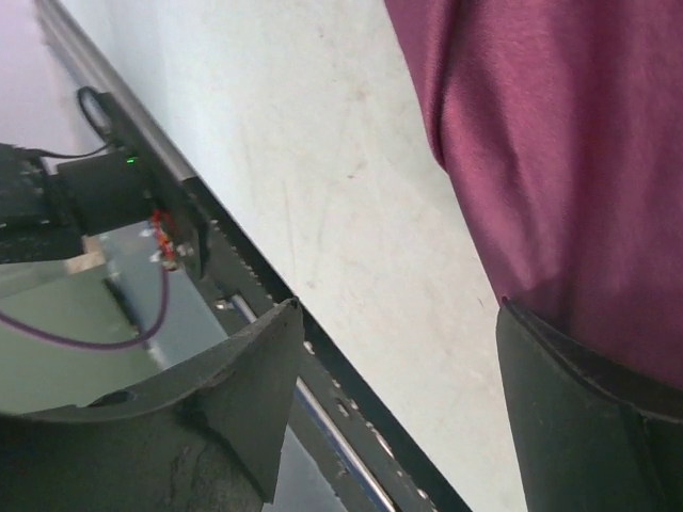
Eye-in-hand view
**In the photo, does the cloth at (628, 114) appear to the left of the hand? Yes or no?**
no

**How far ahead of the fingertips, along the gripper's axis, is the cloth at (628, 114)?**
About 15 mm, forward only.

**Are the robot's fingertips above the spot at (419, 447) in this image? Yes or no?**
Yes.

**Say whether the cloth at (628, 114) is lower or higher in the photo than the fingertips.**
The cloth at (628, 114) is higher in the photo.

